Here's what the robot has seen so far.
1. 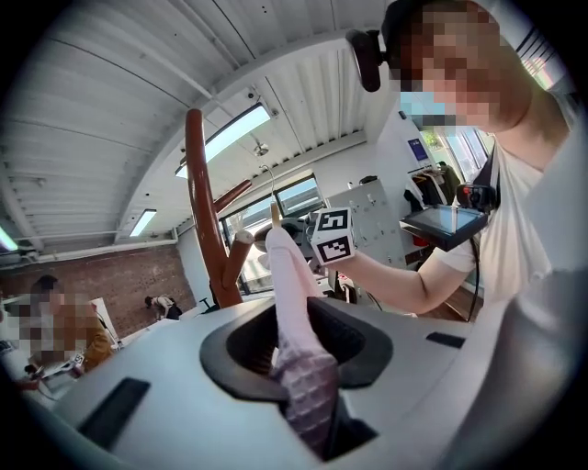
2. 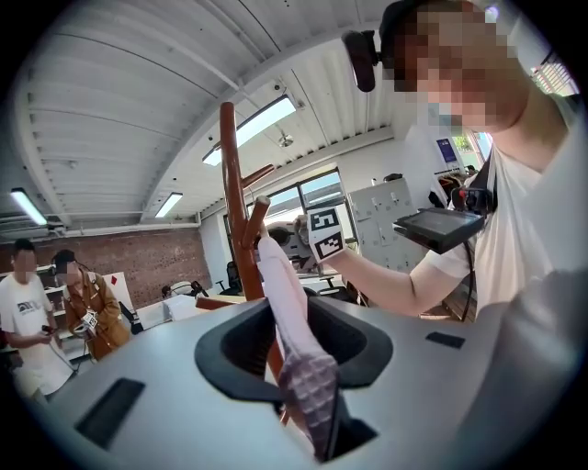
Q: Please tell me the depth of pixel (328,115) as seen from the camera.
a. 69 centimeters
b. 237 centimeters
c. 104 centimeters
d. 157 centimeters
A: d. 157 centimeters
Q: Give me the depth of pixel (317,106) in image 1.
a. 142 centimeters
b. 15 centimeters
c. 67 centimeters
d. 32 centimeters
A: a. 142 centimeters
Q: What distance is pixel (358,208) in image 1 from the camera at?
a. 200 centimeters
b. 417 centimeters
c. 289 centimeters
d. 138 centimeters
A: a. 200 centimeters
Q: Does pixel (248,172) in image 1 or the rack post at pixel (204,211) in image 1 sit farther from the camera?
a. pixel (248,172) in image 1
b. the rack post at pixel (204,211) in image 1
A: a. pixel (248,172) in image 1
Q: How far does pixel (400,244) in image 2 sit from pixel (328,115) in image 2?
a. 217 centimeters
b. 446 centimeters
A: a. 217 centimeters
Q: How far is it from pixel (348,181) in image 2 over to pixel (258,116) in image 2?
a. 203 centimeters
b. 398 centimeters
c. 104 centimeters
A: a. 203 centimeters
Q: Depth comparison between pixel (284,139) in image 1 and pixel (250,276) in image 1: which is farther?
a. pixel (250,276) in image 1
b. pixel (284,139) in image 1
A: a. pixel (250,276) in image 1
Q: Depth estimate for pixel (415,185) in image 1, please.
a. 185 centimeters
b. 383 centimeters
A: a. 185 centimeters
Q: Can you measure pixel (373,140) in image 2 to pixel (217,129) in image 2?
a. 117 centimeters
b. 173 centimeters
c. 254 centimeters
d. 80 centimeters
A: c. 254 centimeters
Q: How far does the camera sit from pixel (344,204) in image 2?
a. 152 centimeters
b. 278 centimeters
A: b. 278 centimeters
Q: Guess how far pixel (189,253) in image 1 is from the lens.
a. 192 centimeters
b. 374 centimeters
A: b. 374 centimeters
